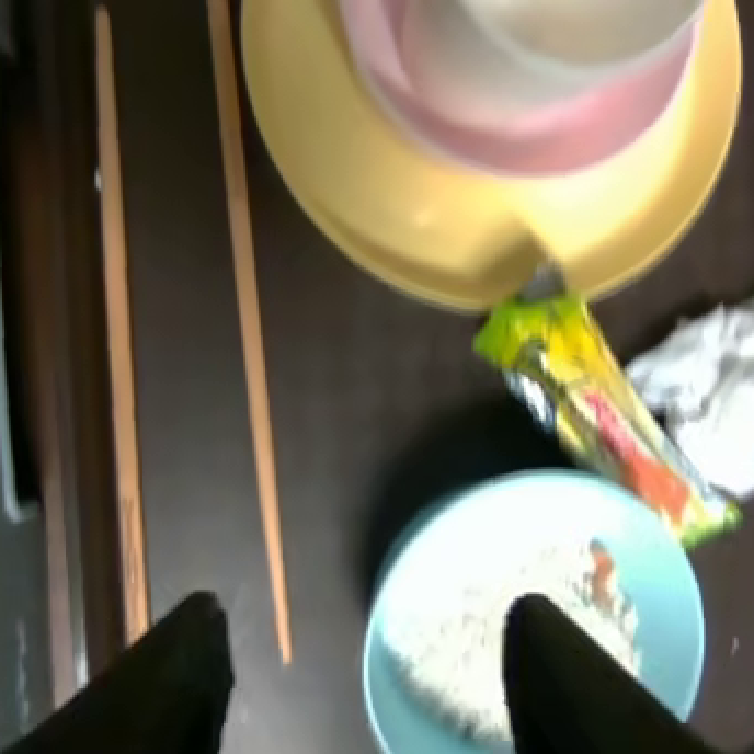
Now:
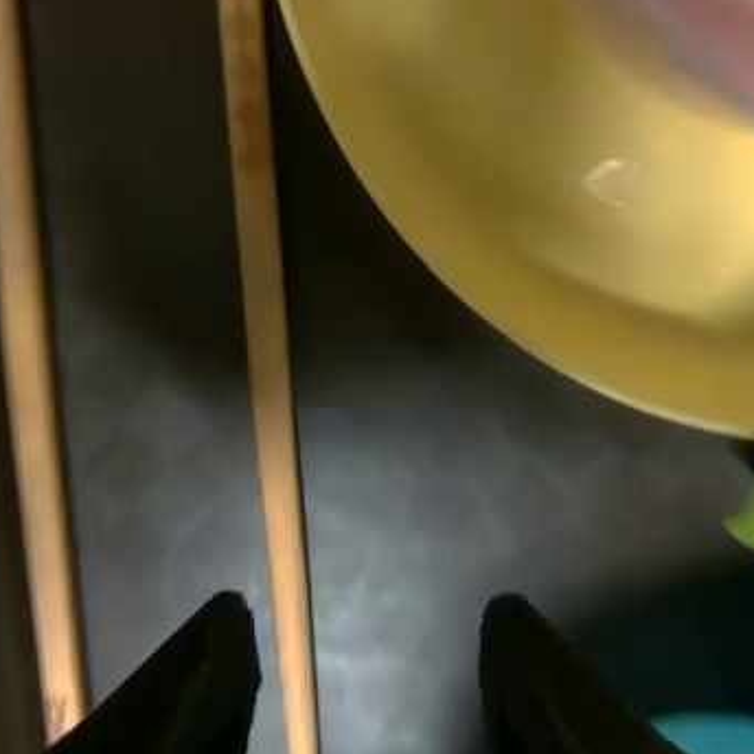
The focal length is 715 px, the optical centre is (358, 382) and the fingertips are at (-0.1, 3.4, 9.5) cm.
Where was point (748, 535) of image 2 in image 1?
[486, 355]
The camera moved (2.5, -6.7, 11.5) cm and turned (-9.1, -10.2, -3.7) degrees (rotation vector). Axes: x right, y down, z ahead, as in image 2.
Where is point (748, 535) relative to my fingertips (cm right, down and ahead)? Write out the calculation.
Match in image 1: (486, 355)
Lens distortion: small
Without the rotation = (486, 355) rotated by (9.1, 10.2, 3.7) degrees = (633, 248)
Shift in y = 248 - 535 = -287 px
Pixels from centre = 248 - 382 = -134 px
Depth = (focal length * move down - pixels from centre * move ahead) / shift = (715 * (-6.7) - (-134) * 11.5) / (-287) = (-4790.5 - (-1541)) / (-287) = -3249.5 / (-287) = 11.3 cm
Right of the camera = (x - centre x) * depth / focal length = (748 - 358) * 11.3 / 715 = 6.2 cm
Down from the camera = (y - centre y) * depth / focal length = (535 - 382) * 11.3 / 715 = 2.4 cm
Offset = (right, down, depth) - fingertips = (6.2, 2.4, 11.3) - (-0.1, 3.4, 9.5) = (6.3, -1.0, 1.8) cm
Between the fingers? no
